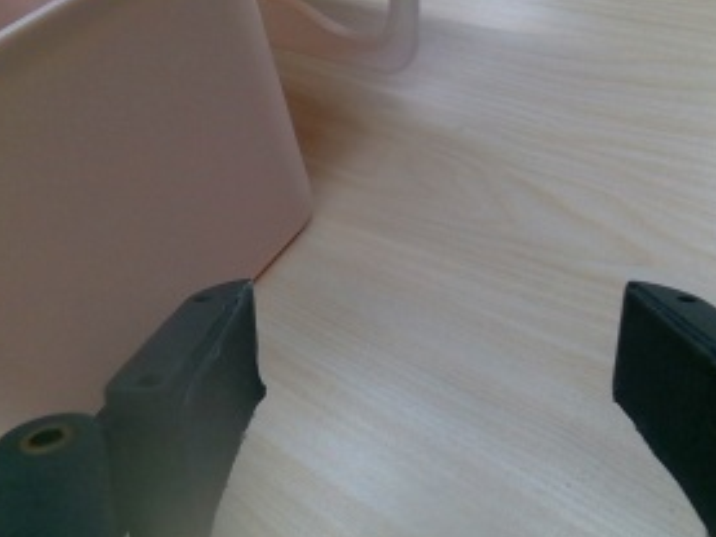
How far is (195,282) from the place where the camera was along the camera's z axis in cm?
22.2

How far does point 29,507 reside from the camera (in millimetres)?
54

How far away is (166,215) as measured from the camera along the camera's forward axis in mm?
200

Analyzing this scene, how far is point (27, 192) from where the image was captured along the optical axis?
16.0 cm

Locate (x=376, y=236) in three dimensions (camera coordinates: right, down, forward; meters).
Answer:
(0.009, -0.014, 0.253)

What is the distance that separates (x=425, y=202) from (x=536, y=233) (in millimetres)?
53

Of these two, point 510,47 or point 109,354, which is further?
point 510,47

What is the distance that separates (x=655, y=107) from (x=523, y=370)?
0.161 meters

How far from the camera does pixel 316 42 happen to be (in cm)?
31.6

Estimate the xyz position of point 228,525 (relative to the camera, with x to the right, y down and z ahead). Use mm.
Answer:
(-43, 86, 187)

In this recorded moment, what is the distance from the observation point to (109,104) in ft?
0.553

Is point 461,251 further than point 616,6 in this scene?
No

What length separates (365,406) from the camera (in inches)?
8.02

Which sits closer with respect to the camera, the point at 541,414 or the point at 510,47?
the point at 541,414

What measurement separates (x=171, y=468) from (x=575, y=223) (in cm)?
20.8

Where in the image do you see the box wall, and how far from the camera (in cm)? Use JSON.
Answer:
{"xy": [60, 192], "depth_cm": 16.8}

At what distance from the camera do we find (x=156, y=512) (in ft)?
0.234

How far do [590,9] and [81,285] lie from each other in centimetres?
31.7
